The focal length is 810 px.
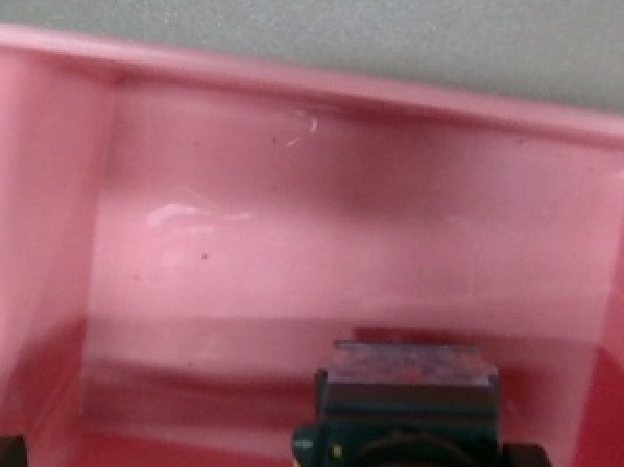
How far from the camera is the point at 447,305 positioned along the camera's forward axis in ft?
0.661

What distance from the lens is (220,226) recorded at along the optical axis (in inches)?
7.81

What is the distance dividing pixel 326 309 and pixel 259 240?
0.024 meters

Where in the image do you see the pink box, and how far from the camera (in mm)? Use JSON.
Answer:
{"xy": [7, 272], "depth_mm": 152}

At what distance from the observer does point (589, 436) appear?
203mm

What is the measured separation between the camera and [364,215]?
19.7 centimetres

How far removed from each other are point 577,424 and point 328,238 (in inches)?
3.12

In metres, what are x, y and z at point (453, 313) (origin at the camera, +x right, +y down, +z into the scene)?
(0.035, 0.020, 0.202)

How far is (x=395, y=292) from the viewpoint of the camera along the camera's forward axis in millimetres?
201

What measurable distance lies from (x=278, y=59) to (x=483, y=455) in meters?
0.100

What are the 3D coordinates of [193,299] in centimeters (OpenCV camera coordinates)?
(-2.9, 1.6, 20.3)

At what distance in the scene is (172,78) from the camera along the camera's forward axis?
0.188 metres

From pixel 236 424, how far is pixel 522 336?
0.075 m

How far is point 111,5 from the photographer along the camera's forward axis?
0.619ft

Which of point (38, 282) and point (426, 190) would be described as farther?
point (426, 190)

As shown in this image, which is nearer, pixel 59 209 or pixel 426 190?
pixel 59 209

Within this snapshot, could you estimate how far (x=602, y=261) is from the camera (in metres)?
0.198
